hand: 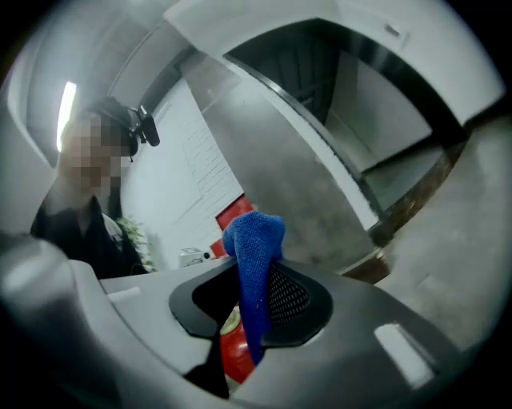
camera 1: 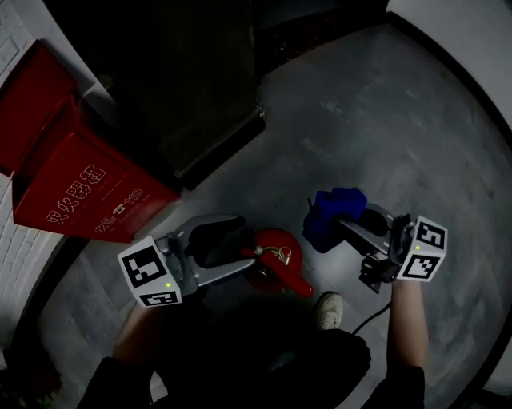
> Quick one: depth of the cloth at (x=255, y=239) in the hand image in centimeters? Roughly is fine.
The cloth at (x=255, y=239) in the hand image sits about 9 cm away.
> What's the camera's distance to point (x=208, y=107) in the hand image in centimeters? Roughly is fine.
Close to 72 cm.
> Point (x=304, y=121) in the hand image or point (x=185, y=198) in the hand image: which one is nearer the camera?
Point (x=304, y=121) in the hand image is in front.
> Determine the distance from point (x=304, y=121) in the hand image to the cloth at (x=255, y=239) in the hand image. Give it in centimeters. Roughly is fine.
Approximately 89 cm.
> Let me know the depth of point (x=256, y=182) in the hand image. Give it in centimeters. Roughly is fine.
Maybe 58 cm.
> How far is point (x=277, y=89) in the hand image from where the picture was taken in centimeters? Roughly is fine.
That's 75 cm.
